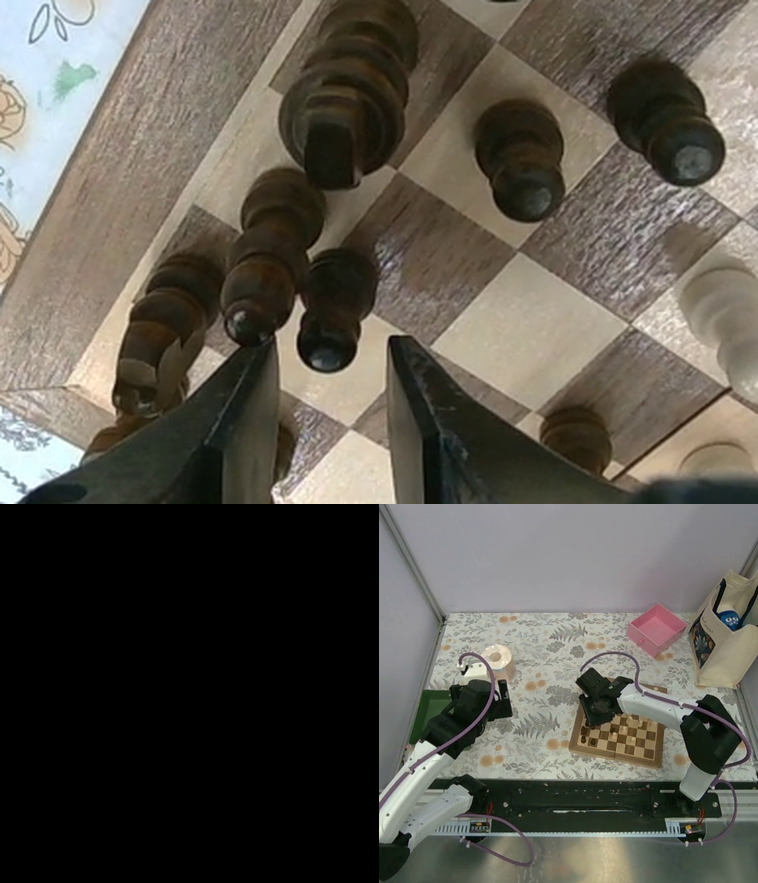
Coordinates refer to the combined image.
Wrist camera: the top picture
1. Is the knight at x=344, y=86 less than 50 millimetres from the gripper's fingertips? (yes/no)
no
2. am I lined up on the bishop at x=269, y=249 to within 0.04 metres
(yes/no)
yes
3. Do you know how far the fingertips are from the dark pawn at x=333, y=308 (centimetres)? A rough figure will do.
1 centimetre
